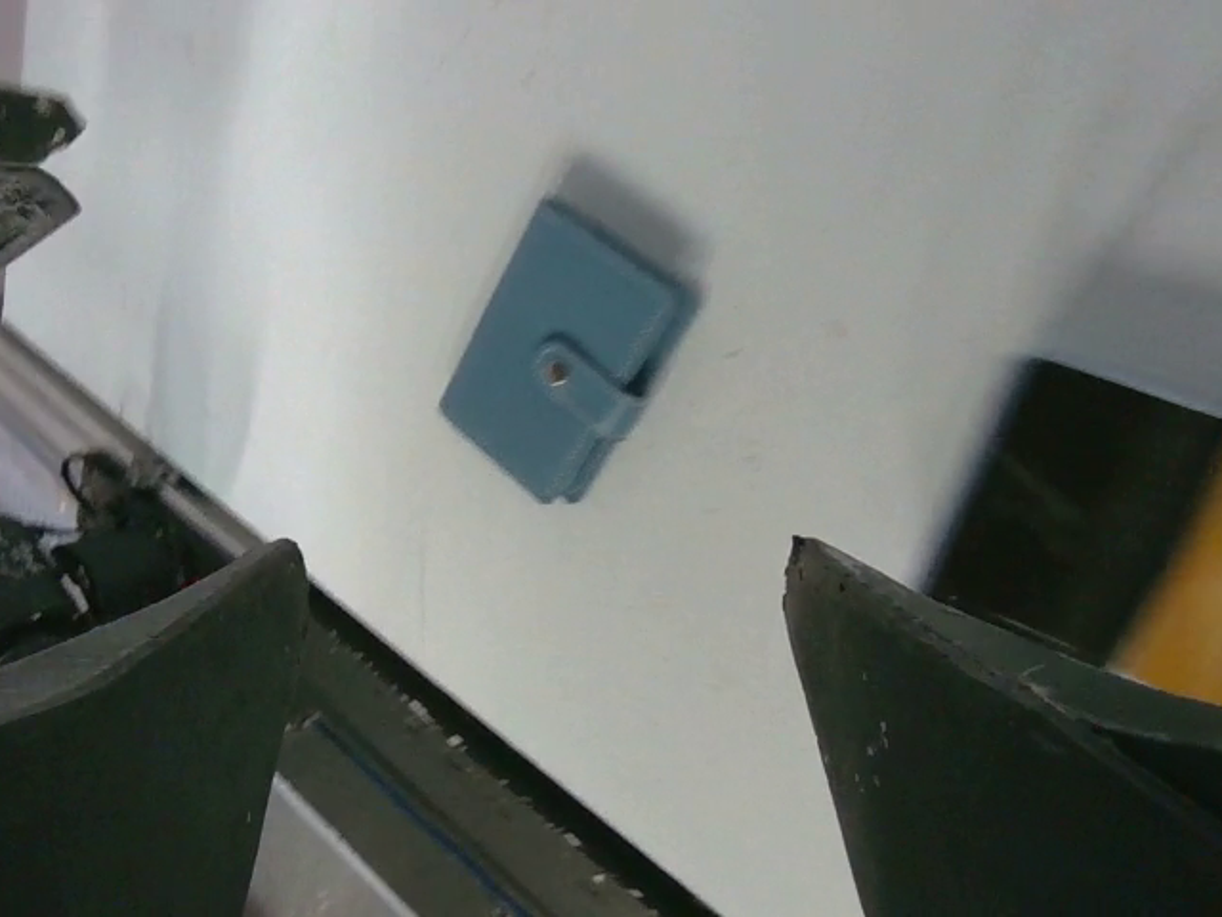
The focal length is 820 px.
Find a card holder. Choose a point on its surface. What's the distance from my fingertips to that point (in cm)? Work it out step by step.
Where the fingertips would meet: at (544, 557), depth ≈ 14.9 cm
Card holder: at (577, 333), depth ≈ 32.2 cm
Ahead = object depth - fingertip depth = 32.2 - 14.9 = 17.3 cm
Right of the fingertips ≈ 1.3 cm
Down from the fingertips ≈ -6.8 cm
Distance = sqrt(ahead^2 + right^2 + down^2) = sqrt(17.3^2 + 1.3^2 + (-6.8)^2) = 18.6 cm
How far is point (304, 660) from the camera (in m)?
0.470
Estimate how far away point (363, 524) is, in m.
0.430
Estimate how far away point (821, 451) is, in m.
0.295
